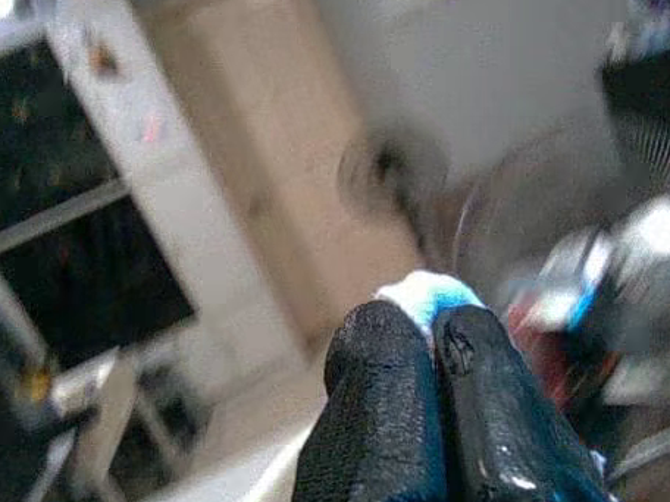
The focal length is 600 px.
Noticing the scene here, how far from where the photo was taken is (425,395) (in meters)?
0.068

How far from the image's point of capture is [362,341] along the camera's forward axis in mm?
80

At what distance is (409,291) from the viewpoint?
9.8 centimetres

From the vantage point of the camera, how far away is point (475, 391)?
67mm

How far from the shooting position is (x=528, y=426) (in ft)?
0.199

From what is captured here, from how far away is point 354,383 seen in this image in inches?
2.79

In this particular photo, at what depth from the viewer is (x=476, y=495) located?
0.186 ft

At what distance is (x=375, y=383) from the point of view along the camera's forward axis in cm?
6.9

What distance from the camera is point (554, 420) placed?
6.4 centimetres
